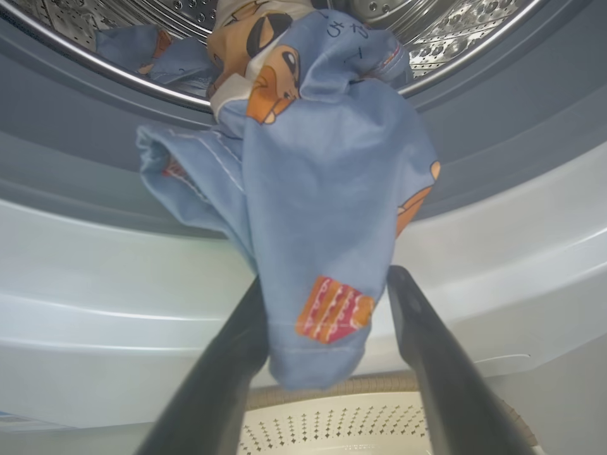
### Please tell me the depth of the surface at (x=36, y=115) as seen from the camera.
12.8 cm

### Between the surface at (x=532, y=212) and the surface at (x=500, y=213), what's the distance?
1.7 cm

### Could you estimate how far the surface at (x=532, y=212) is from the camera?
14.3 cm

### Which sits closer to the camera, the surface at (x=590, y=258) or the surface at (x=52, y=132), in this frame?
the surface at (x=52, y=132)

